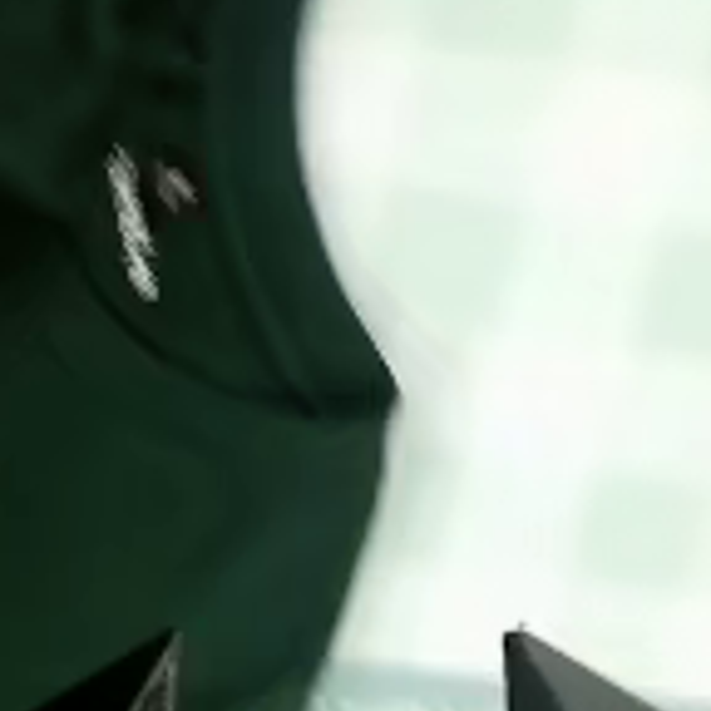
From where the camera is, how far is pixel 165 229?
0.33m

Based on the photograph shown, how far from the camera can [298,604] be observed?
1.208 feet

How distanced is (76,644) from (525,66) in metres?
0.23

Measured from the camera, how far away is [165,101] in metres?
0.32

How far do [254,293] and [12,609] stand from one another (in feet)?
0.44

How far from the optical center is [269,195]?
331mm

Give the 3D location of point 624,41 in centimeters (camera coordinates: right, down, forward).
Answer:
(7.4, -8.6, 32.2)

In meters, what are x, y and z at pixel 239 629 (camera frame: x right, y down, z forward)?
(-0.039, 0.091, 0.370)

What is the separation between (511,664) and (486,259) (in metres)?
0.17

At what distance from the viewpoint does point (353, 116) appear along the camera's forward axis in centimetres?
32.5

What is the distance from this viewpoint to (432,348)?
34.5cm

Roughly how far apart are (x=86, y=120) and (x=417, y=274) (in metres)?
0.10

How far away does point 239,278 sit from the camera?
1.108ft

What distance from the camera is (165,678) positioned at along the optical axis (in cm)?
17.2

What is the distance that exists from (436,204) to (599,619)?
0.15 m

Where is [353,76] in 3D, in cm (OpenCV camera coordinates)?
(-0.1, -7.7, 32.2)

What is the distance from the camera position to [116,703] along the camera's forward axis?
154 millimetres

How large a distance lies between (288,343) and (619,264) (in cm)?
10.1
